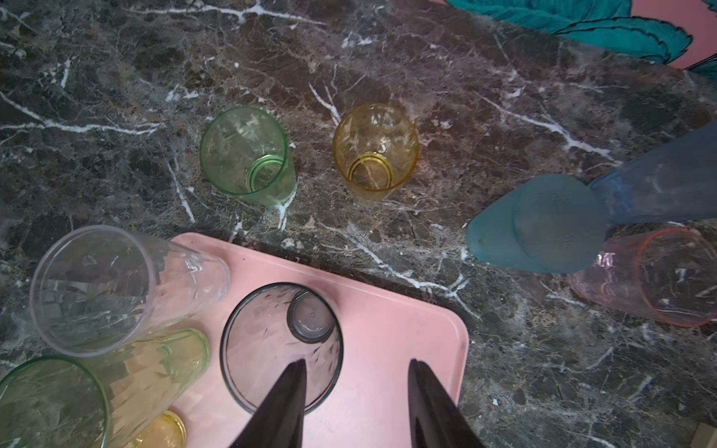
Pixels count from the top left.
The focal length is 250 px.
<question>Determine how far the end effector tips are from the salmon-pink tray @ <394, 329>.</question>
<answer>9 inches.</answer>
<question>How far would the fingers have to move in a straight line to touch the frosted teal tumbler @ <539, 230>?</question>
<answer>8 inches.</answer>
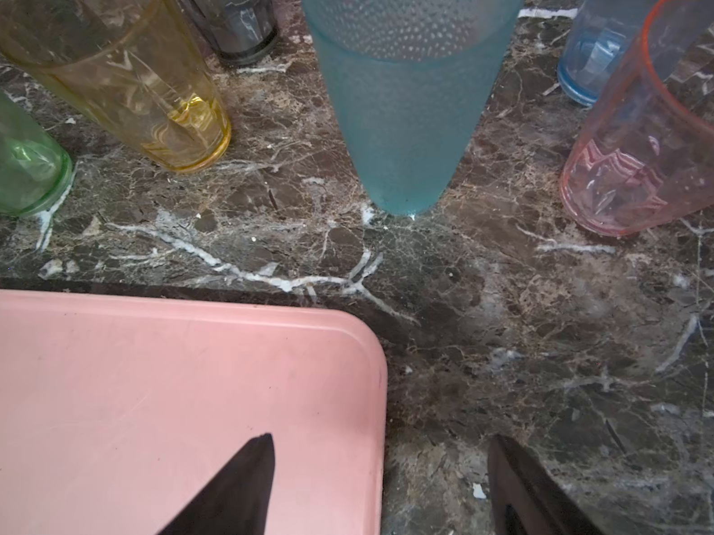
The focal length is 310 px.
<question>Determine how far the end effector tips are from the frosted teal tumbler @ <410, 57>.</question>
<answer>5 inches.</answer>
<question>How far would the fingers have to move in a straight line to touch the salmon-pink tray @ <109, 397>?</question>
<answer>7 inches.</answer>
